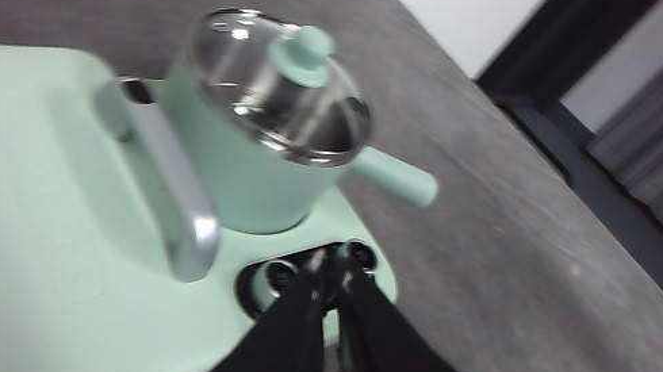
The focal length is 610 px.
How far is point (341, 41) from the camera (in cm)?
90.5
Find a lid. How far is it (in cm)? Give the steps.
Pixel: (268, 69)
Opposite edges: (199, 25), (367, 137)
Size in pixels = sqrt((367 - 199)**2 + (137 - 25)**2) = 202 px
True size ~ 15.3 cm
Depth = focal length * true size / size in pixels = 610 * 15.3 / 202 = 46.2 cm
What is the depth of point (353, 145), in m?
0.464
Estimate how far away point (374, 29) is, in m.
1.010
